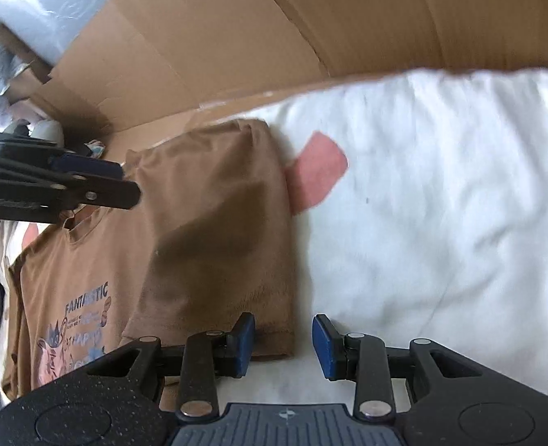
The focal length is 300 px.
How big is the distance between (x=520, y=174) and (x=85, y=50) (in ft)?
1.84

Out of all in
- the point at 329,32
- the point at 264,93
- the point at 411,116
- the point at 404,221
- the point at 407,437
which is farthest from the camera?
the point at 264,93

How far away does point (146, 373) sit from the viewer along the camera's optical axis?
68 mm

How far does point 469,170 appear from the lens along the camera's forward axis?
0.485 ft

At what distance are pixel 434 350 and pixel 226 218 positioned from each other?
5.53 inches

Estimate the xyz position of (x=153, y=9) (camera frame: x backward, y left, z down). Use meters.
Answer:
(-0.271, 0.143, -0.253)

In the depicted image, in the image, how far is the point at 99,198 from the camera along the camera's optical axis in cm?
14.7

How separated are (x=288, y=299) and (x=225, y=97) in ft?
1.02

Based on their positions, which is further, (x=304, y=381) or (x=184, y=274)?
(x=184, y=274)

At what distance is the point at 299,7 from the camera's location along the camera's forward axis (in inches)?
8.69

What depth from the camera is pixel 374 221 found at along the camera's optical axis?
0.17m

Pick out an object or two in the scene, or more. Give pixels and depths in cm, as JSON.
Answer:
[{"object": "shirt", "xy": [210, 224], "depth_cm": 18.0}]

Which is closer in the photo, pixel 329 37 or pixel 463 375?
pixel 463 375

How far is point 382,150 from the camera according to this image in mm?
186

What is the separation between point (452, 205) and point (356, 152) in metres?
0.07

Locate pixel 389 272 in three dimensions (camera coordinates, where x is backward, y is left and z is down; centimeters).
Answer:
(-14.9, -6.0, 2.5)

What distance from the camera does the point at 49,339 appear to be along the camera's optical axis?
0.30 meters

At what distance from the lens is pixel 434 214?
15.0cm
